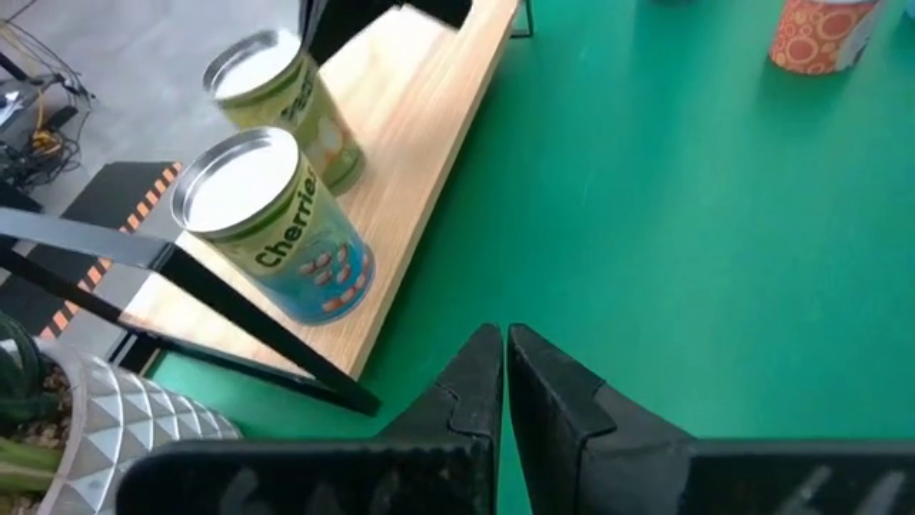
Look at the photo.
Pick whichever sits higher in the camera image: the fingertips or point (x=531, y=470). The fingertips.
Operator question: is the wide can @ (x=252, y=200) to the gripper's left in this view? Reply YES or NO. YES.
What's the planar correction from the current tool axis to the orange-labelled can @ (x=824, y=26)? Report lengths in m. Right by 0.245 meters / up by 0.101 meters.
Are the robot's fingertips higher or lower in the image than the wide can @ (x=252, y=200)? Lower.
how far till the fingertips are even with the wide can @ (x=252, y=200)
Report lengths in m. Roughly 0.110 meters.
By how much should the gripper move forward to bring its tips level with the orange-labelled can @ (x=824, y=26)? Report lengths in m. Roughly 0.265 meters.
